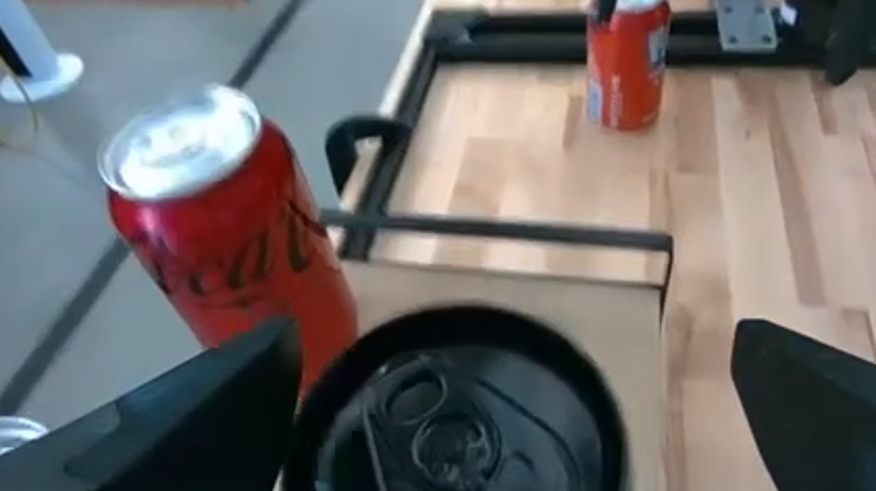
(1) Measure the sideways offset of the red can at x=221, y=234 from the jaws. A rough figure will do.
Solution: 0.09m left
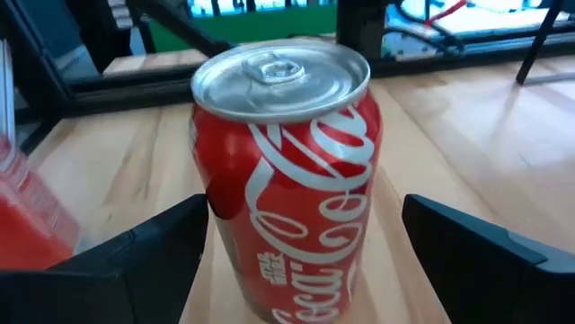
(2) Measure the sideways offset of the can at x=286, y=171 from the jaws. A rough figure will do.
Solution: 0.01m left
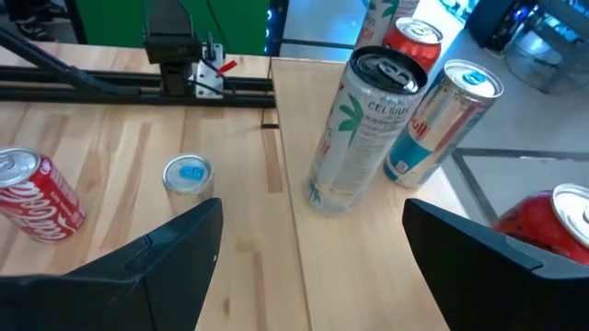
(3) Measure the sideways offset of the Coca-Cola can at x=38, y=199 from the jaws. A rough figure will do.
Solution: 0.28m left
